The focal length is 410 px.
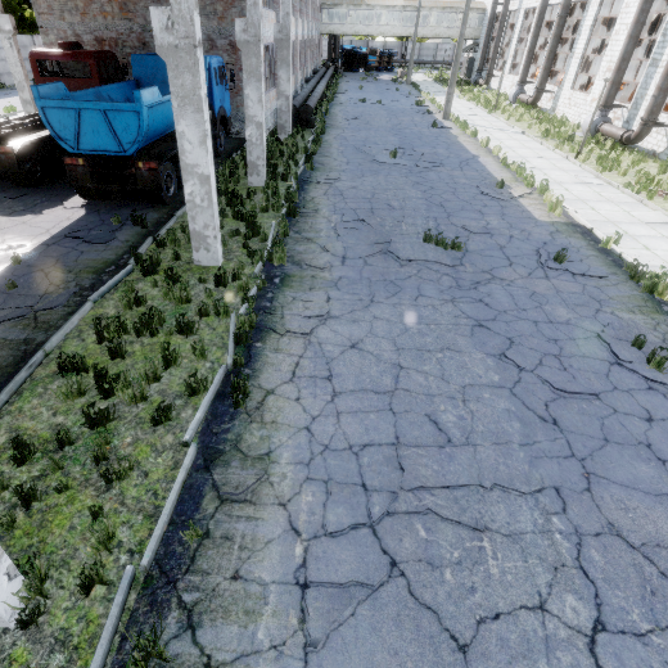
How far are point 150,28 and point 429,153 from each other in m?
14.0

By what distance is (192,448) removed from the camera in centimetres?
522

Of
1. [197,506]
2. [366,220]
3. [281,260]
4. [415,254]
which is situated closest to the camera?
[197,506]

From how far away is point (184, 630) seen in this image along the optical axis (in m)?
3.88

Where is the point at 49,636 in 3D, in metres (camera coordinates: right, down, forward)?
(-2.57, 2.71, 3.73)

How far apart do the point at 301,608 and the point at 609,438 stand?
474 centimetres

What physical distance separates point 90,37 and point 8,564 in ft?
75.1

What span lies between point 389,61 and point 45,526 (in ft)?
226

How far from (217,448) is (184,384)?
1.08 metres

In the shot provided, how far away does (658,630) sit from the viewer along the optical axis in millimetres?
4288

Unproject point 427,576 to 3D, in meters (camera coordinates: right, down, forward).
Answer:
(0.93, 2.45, 4.45)

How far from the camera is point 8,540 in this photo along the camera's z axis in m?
4.32

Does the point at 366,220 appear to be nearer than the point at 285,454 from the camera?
No

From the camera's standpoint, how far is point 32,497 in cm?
460

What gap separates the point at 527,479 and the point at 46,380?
694 cm

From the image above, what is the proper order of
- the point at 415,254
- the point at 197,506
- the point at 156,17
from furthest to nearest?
the point at 415,254, the point at 156,17, the point at 197,506

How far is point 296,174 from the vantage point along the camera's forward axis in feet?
48.2

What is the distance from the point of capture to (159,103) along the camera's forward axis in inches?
421

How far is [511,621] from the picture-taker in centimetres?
422

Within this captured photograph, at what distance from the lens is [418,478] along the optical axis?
530cm

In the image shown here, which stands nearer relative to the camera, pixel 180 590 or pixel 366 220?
pixel 180 590

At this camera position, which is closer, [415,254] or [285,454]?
[285,454]

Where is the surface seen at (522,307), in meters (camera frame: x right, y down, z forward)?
(3.84, -0.57, 8.71)
